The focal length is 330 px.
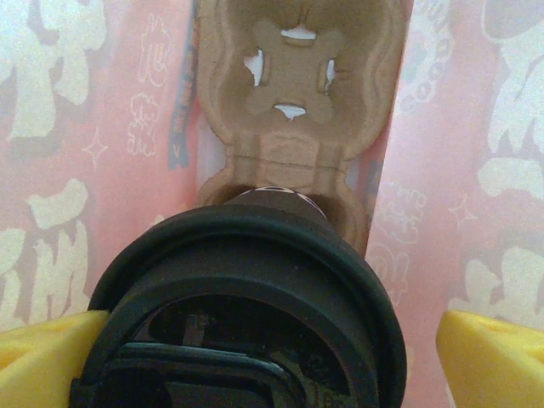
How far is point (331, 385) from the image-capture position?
0.079m

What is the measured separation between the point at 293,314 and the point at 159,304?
0.030 metres

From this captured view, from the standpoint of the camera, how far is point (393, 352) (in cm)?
9.0

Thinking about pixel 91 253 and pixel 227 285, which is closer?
pixel 227 285

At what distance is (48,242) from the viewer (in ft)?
0.713

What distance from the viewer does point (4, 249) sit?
0.710 feet

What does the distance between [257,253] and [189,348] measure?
0.088 feet

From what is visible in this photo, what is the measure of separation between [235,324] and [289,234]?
2.5 centimetres

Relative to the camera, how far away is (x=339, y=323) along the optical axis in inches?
2.91

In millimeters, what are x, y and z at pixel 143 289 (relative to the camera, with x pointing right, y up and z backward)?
(-29, -20, -74)

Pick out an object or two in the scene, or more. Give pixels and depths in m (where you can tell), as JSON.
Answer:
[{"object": "cardboard carrier", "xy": [289, 102]}, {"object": "coffee cup", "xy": [247, 290], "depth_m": 0.072}]

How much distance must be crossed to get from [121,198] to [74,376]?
0.156 m

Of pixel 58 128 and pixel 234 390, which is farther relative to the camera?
pixel 58 128

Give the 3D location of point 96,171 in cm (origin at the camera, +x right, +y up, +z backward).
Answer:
(-11.7, 2.0, -21.5)

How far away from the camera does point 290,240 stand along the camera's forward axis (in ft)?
0.281

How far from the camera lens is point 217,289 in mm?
72

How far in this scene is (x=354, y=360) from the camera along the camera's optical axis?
7.4 centimetres
